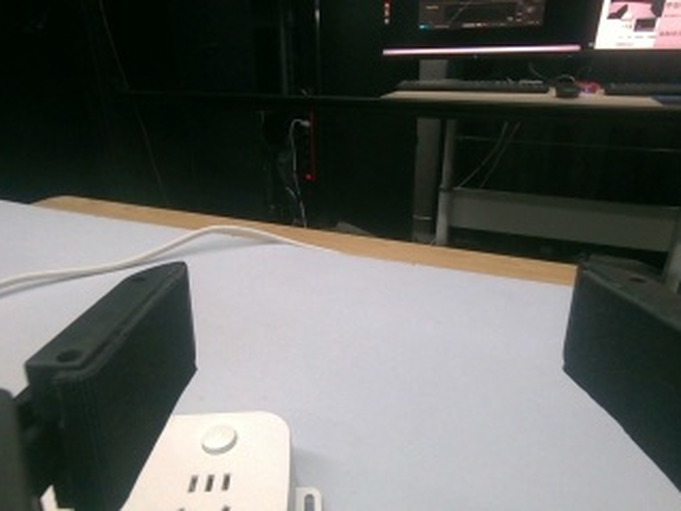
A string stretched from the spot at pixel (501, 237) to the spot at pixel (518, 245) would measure 0.08 meters.
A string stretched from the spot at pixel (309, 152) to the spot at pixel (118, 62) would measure 1.02 meters.
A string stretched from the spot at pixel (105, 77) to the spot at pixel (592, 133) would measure 1.82 meters.
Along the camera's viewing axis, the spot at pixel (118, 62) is 1.46 meters out.
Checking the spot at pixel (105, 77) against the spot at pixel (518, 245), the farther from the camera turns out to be the spot at pixel (518, 245).
